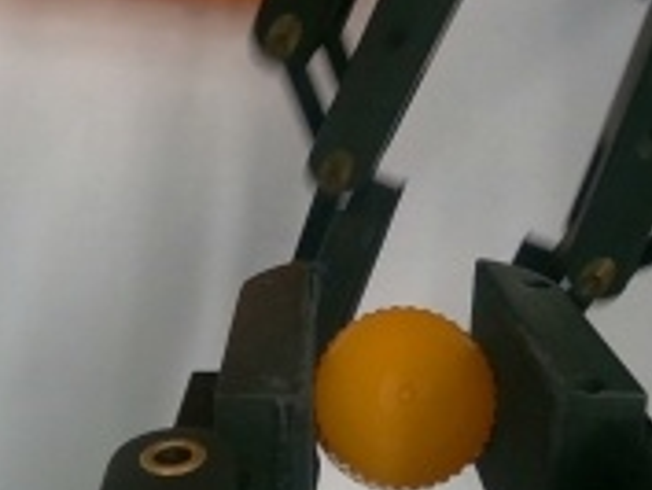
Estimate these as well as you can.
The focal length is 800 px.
1. Find the depth of the ribbed orange cap seen at 407,399. Answer in cm. Round it. Don't use digits.
Eight centimetres.
2. So how far away from us is the surface at 418,436 in this picture in cm? Round it. Don't use digits.
Eight centimetres.
3. How far from the camera would you say the surface at 392,42 is in cm? Round it. Don't use digits.
Twelve centimetres.
4. Find which of the surface at 598,163 and the surface at 252,160 lies farther from the camera.
The surface at 252,160.
5. Range to the surface at 561,1 in cm? Round it. Don't use digits.
Thirty-two centimetres.
